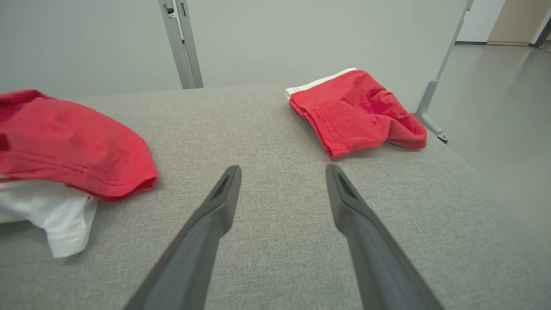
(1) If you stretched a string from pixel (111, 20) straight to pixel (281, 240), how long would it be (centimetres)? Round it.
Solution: Best guess: 75 cm.
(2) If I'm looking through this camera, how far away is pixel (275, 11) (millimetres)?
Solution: The camera is 642 mm from pixel (275, 11).
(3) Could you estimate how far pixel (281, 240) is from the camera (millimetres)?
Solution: The depth is 176 mm.
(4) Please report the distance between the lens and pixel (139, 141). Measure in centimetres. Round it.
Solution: 24 cm from the camera.
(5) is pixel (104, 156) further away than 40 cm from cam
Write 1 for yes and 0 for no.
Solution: 0
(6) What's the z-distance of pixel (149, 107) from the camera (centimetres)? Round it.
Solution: Close to 34 cm.
